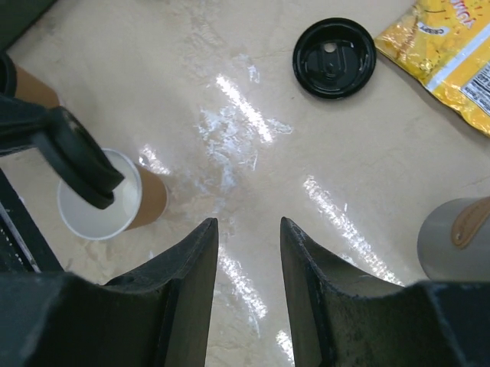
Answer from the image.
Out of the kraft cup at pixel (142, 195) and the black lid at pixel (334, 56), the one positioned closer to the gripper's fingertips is the kraft cup.
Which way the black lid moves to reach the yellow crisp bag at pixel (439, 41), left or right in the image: right.
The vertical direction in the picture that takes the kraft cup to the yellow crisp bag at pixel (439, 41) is up.
